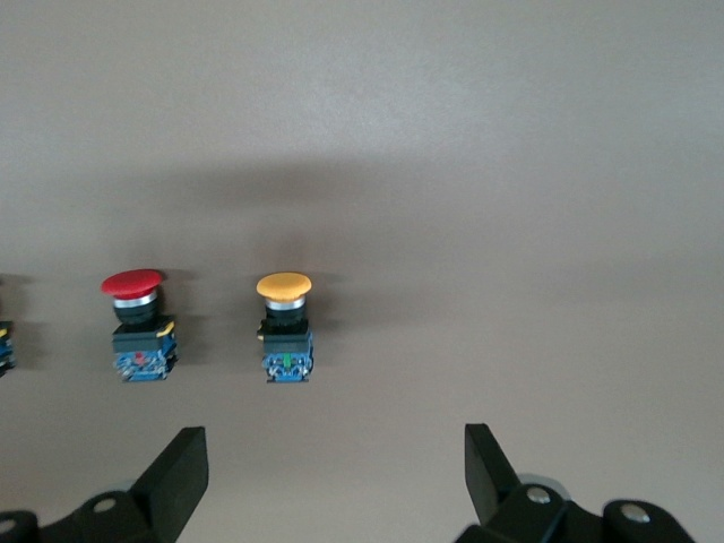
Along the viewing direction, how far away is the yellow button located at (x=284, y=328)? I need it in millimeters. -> 322 millimeters, roughly.
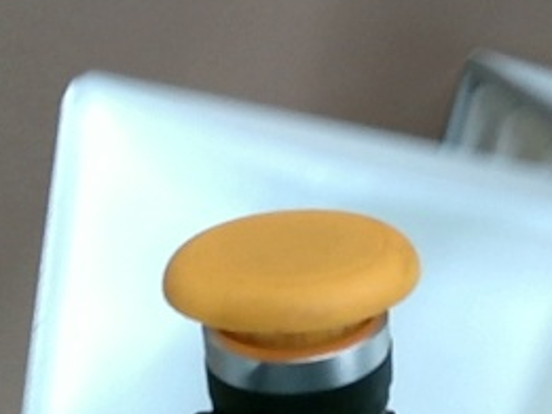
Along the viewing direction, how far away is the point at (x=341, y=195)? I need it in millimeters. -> 234 millimeters, roughly.
